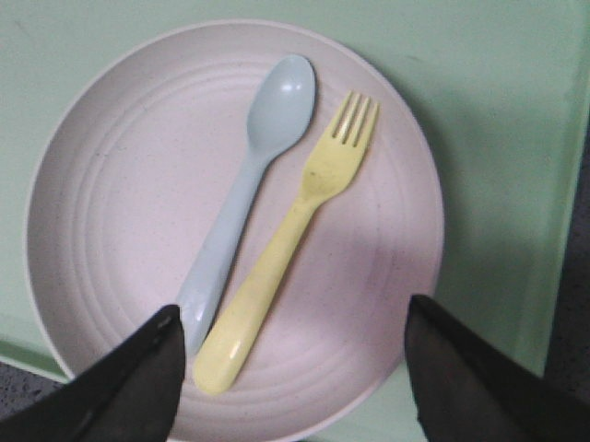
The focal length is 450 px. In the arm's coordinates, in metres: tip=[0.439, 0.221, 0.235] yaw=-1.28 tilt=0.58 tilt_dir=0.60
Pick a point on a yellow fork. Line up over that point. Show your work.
Yellow fork: pixel (335, 160)
Going straight down, the gripper lands at: (344, 316)
Error right in the image: about -0.002 m
Error up in the image: about 0.075 m
Image right, in the arm's axes = (cos(yaw), sin(yaw)) = (cos(-1.28), sin(-1.28)) = (0.287, -0.958)
Image up, in the arm's axes = (-sin(yaw), cos(yaw)) = (0.958, 0.287)
Move = error right * image right + error up * image up = -0.002 * (0.287, -0.958) + 0.075 * (0.958, 0.287) = (0.071, 0.023) m
Target = tip + move = (0.439, 0.221) + (0.071, 0.023) = (0.510, 0.244) m
Length of the move = sqrt(0.071^2 + 0.023^2) = 0.075 m
Lined up before the move (within 0.02 m)? 0.075 >= 0.02, so no
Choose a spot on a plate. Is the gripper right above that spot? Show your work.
Plate: pixel (138, 168)
Going straight down, the gripper lands at: (344, 316)
Error right in the image: about -0.107 m
Error up in the image: about 0.079 m
Image right, in the arm's axes = (cos(yaw), sin(yaw)) = (cos(-1.28), sin(-1.28)) = (0.287, -0.958)
Image up, in the arm's axes = (-sin(yaw), cos(yaw)) = (0.958, 0.287)
Move = error right * image right + error up * image up = -0.107 * (0.287, -0.958) + 0.079 * (0.958, 0.287) = (0.045, 0.125) m
Target = tip + move = (0.439, 0.221) + (0.045, 0.125) = (0.484, 0.346) m
Length of the move = sqrt(0.045^2 + 0.125^2) = 0.133 m
Lined up (within 0.02 m)? 0.133 >= 0.02, so no
